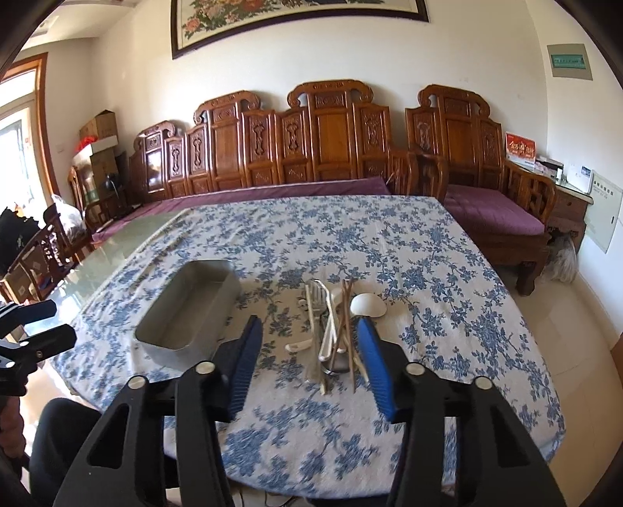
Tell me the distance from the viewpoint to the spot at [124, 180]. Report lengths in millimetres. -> I'd say 1587 millimetres.
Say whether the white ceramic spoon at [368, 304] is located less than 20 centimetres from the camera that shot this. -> No
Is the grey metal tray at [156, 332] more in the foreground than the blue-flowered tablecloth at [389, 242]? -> Yes
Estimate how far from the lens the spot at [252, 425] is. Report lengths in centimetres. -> About 22.6 centimetres.
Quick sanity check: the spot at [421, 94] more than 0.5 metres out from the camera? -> Yes
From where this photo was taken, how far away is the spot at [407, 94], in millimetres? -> Looks like 1132 millimetres.
